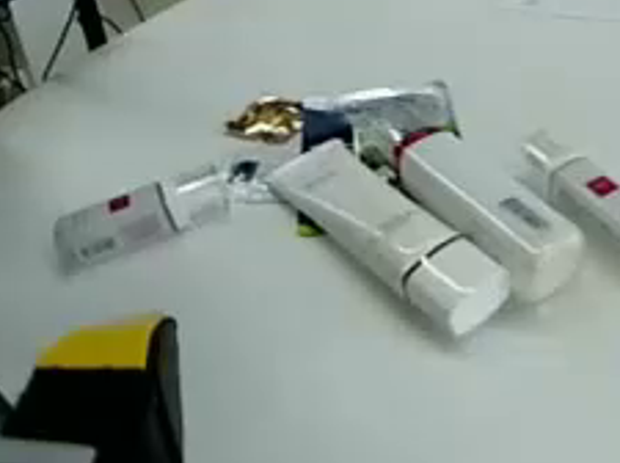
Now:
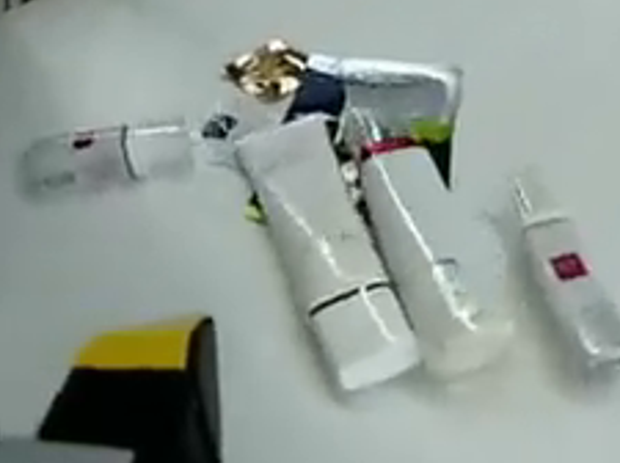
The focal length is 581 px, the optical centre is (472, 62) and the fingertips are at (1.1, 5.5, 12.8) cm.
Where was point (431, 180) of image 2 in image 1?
[465, 153]
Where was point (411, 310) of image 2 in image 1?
[493, 250]
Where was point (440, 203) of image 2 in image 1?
[476, 171]
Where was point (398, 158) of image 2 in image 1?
[429, 144]
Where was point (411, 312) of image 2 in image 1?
[494, 252]
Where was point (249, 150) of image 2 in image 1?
[281, 180]
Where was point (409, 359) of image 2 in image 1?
[501, 294]
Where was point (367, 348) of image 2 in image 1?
[455, 299]
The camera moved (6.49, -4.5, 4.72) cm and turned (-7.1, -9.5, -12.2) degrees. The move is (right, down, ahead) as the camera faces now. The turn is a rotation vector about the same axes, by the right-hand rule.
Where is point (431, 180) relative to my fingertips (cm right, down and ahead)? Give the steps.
Same point in image 1: (465, 153)
Lens distortion: small
With the camera's turn undone = (465, 153) rotated by (7.1, 9.5, 12.2) degrees = (549, 88)
Disparity in x = 549 - 431 = 118 px
Pixels from centre = 549 - 472 = 77 px
Depth = (focal length * move right - pixels from centre * move ahead) / disparity = (581 * 6.49 - 77 * 4.72) / 118 = (3770.69 - 363.44) / 118 = 3407.25 / 118 = 28.9 cm
Right of the camera = (x - centre x) * depth / focal length = (431 - 472) * 28.9 / 581 = -2.0 cm
Down from the camera = (y - centre y) * depth / focal length = (180 - 62) * 28.9 / 581 = 5.9 cm
Offset = (right, down, depth) - fingertips = (-2.0, 5.9, 28.9) - (1.1, 5.5, 12.8) = (-3.1, 0.4, 16.1) cm
Is that point where the fingertips would close? no
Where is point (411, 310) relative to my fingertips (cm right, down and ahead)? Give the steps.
Same point in image 1: (493, 250)
Lens distortion: large, but it has little effect on this depth
With the camera's turn undone = (493, 250) rotated by (7.1, 9.5, 12.2) degrees = (556, 186)
Disparity in x = 556 - 411 = 145 px
Pixels from centre = 556 - 472 = 84 px
Depth = (focal length * move right - pixels from centre * move ahead) / disparity = (581 * 6.49 - 84 * 4.72) / 145 = (3770.69 - 396.48) / 145 = 3374.21 / 145 = 23.3 cm
Right of the camera ~ -2.6 cm
Down from the camera ~ 10.6 cm
Offset = (right, down, depth) - fingertips = (-2.6, 10.6, 23.3) - (1.1, 5.5, 12.8) = (-3.7, 5.1, 10.5) cm
Is that point where the fingertips would close? no
